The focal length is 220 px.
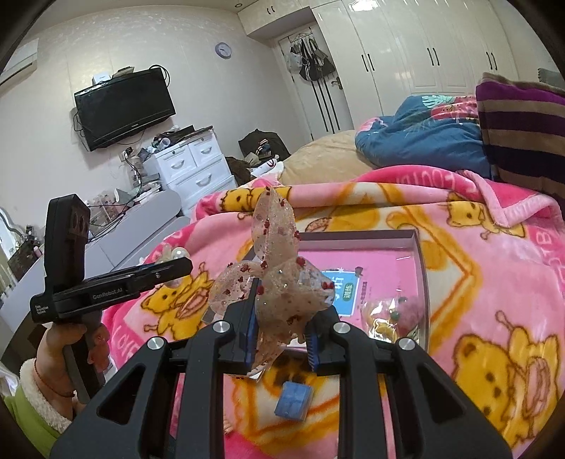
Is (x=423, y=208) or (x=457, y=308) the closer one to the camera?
(x=457, y=308)

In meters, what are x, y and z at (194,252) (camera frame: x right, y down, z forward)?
(-0.227, 0.050, 0.531)

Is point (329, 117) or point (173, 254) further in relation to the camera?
point (329, 117)

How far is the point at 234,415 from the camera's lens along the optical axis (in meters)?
0.189

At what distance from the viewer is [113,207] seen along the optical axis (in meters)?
1.122

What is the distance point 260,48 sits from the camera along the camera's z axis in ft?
7.456

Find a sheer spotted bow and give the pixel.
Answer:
(272, 286)

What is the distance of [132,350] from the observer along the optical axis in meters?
0.297

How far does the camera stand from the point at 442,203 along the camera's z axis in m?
0.366

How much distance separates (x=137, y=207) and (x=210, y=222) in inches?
34.74

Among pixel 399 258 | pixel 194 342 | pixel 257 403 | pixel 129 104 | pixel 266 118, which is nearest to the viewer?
pixel 194 342

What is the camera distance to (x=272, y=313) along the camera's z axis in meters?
0.091

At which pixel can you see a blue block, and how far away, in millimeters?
(294, 401), 172 millimeters

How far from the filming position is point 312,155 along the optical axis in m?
1.107

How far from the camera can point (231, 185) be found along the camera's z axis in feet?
5.519

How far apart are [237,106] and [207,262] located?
223.1 centimetres

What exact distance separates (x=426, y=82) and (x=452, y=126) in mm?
2097

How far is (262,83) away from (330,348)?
10.219 feet

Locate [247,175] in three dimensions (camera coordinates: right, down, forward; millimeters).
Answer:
(-268, -460, 1669)
